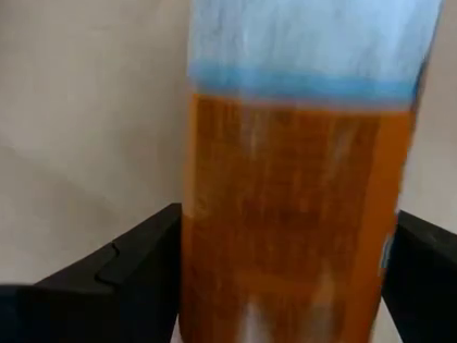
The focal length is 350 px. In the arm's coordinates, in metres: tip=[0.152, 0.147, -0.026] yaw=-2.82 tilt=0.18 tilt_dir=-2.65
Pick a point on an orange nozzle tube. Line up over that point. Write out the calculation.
Orange nozzle tube: pixel (291, 216)
Spot straight below the gripper: (276, 210)
Gap right in the image ~ -0.008 m, ignoring height (the point only appears right of the landing spot because of the viewpoint)
Gap up in the image ~ 0.020 m
Image right, in the arm's axes = (cos(yaw), sin(yaw)) = (cos(-2.82), sin(-2.82)) = (-0.949, -0.316)
Image up, in the arm's axes = (-sin(yaw), cos(yaw)) = (0.316, -0.949)
Move = gap right * image right + gap up * image up = -0.008 * (-0.949, -0.316) + 0.020 * (0.316, -0.949) = (0.014, -0.016) m
Goal = tip + move = (0.152, 0.147) + (0.014, -0.016) = (0.166, 0.131) m
Distance to move = sqrt(0.014**2 + (-0.016)**2) = 0.021 m
Lined up before the move (within 0.02 m)? 0.021 >= 0.02, so no
